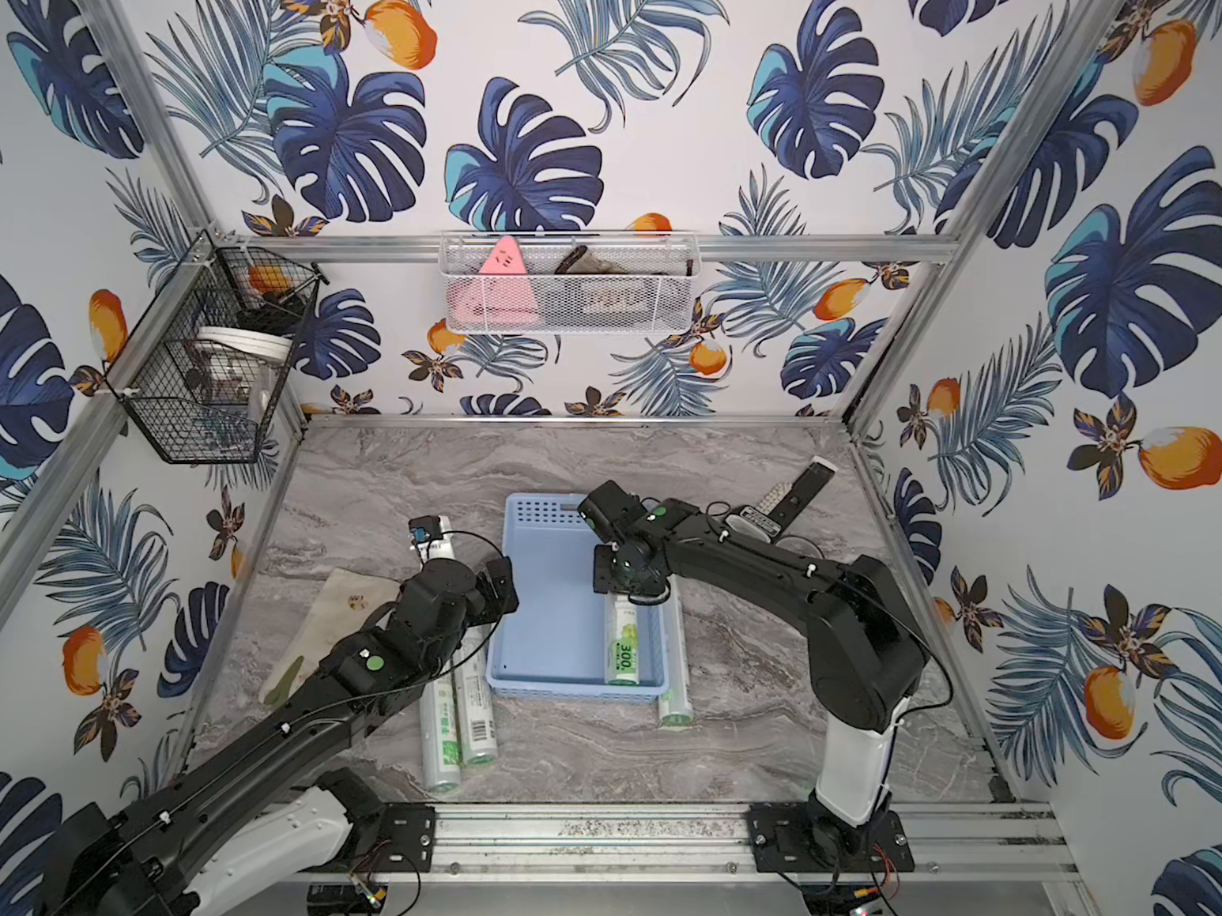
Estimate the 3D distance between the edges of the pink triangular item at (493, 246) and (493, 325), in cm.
11.6
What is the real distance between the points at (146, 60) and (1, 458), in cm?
55.0
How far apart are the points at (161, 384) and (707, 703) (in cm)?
88.1
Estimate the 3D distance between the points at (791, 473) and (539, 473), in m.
0.490
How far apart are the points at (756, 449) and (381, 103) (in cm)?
88.5
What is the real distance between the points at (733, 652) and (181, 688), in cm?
85.2
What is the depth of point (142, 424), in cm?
74.2
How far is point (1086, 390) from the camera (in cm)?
73.4
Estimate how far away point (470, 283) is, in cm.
93.4
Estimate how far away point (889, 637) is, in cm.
53.2
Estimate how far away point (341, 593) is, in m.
0.980
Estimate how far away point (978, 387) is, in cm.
92.8
